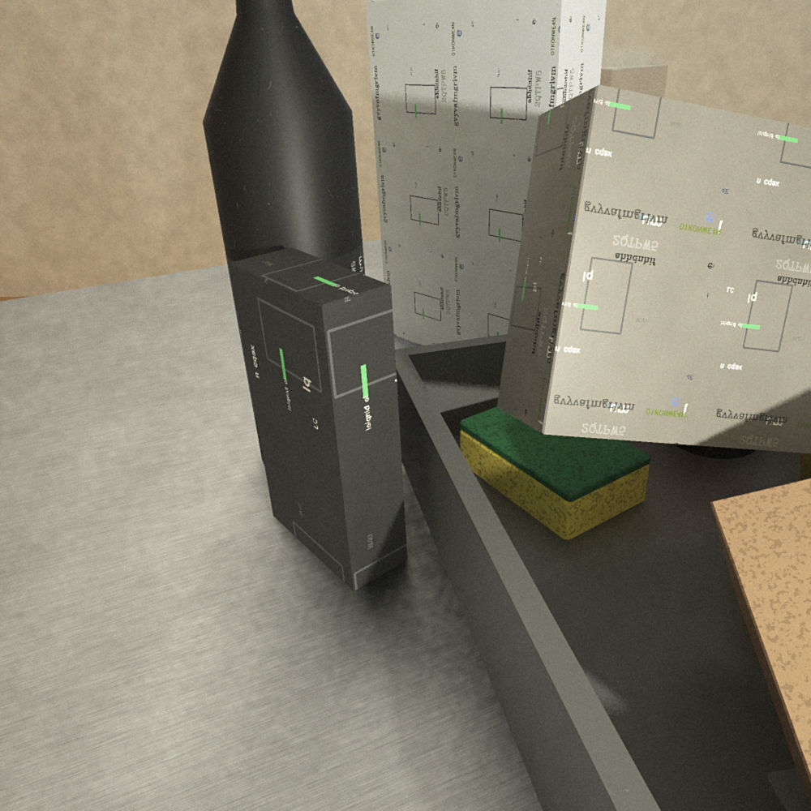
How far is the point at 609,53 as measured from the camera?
2.778 m

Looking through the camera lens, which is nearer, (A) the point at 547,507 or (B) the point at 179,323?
(A) the point at 547,507

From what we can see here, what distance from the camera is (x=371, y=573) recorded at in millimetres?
396

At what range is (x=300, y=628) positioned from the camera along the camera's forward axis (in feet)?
1.213

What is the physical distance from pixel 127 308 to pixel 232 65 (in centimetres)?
49.5

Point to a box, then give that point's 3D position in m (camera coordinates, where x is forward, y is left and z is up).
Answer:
[326,407], at (0.340, 0.038, -0.001)

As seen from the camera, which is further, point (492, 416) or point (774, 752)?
point (492, 416)

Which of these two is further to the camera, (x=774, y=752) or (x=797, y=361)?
(x=797, y=361)

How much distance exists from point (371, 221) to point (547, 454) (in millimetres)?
2891

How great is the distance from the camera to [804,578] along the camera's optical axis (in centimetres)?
24.6

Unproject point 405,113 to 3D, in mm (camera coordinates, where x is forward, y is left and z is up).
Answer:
(585, 0, 245)

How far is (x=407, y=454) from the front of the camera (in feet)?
1.560

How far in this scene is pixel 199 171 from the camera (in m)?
3.136

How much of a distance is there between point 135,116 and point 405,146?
114.25 inches

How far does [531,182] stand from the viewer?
1.146ft

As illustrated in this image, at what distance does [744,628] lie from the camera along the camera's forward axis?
13.84 inches

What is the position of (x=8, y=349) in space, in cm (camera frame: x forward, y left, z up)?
(72.4, 41.1, 5.8)

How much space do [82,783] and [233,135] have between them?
1.062ft
